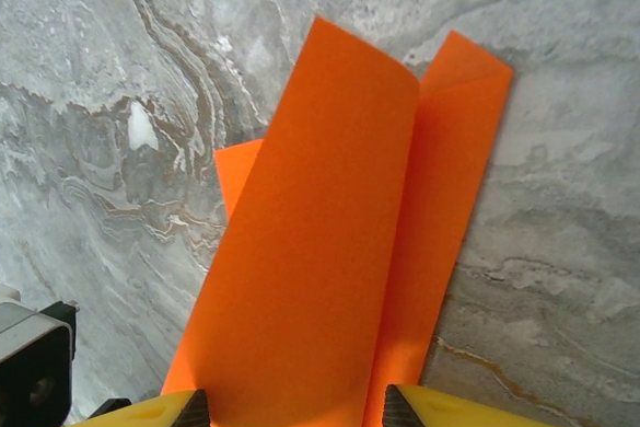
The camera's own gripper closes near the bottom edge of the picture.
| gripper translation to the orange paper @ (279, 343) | 0.3 cm left, 1.7 cm up and 0.1 cm forward |
